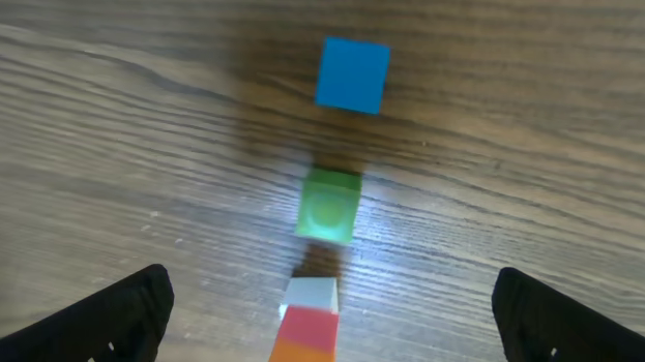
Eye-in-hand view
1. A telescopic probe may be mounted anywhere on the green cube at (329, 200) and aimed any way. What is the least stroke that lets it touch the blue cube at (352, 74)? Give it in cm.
Around 3.1 cm
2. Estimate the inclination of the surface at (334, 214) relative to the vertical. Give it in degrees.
Around 89°
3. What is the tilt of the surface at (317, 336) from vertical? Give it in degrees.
Around 3°
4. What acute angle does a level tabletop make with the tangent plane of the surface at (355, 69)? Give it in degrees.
Around 1°
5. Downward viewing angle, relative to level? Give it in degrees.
Around 74°
